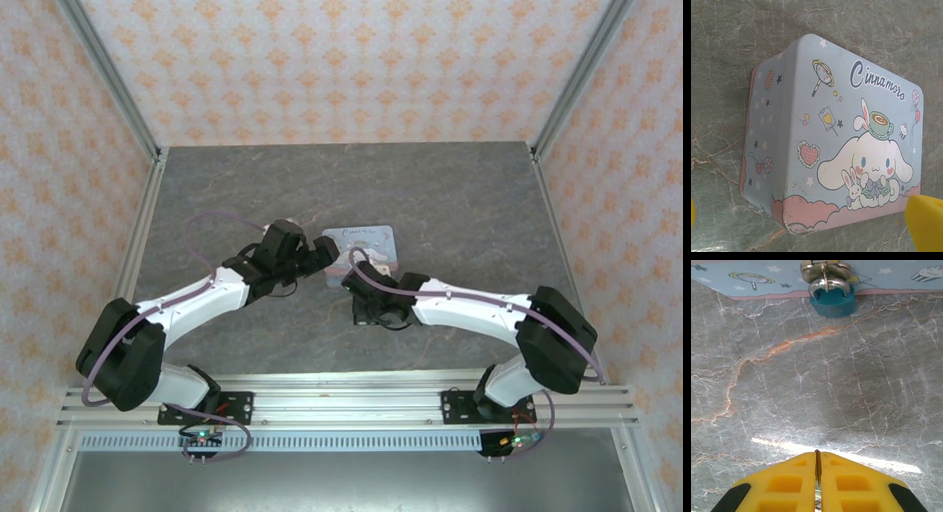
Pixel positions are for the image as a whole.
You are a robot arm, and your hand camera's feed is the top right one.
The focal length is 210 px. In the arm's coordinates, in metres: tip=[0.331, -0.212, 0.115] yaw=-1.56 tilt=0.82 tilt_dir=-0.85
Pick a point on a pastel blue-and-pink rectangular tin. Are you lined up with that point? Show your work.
Pastel blue-and-pink rectangular tin: at (842, 120)
Going straight down, the gripper lands at: (721, 173)
Gap right in the image ≈ 0.061 m
Gap up in the image ≈ 0.041 m
Image right, in the arm's axes = (cos(yaw), sin(yaw)) = (cos(-1.56), sin(-1.56)) = (0.011, -1.000)
Image up, in the arm's axes = (-sin(yaw), cos(yaw)) = (1.000, 0.011)
Move = gap right × image right + gap up × image up = 0.061 × (0.011, -1.000) + 0.041 × (1.000, 0.011) = (0.042, -0.061) m
Goal = tip + move = (0.331, -0.212) + (0.042, -0.061) = (0.373, -0.273) m
Distance to move = √(0.042² + (-0.061)²) = 0.074 m
Lined up (within 0.02 m)? 0.074 ≥ 0.02, so no
